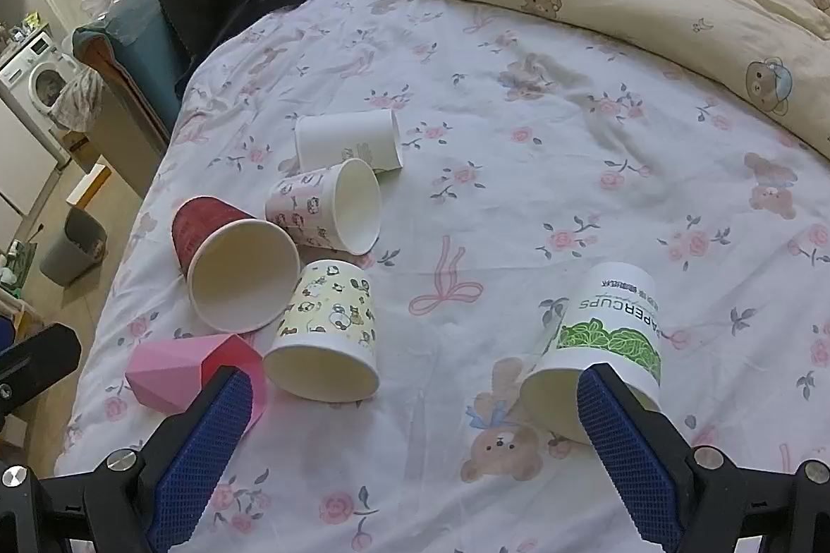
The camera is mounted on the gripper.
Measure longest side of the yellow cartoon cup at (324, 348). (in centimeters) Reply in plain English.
My estimate is 8.9cm.
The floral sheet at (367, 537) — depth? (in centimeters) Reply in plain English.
The camera is 20.1cm from the floral sheet at (367, 537).
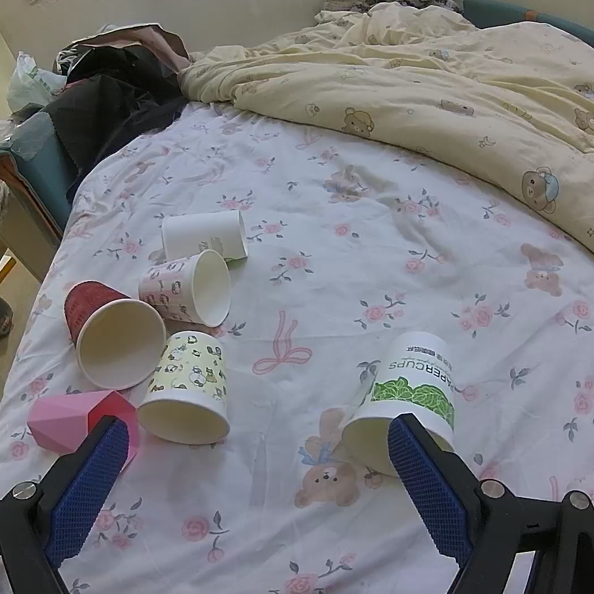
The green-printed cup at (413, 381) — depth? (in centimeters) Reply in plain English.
The camera is 18.6cm from the green-printed cup at (413, 381).
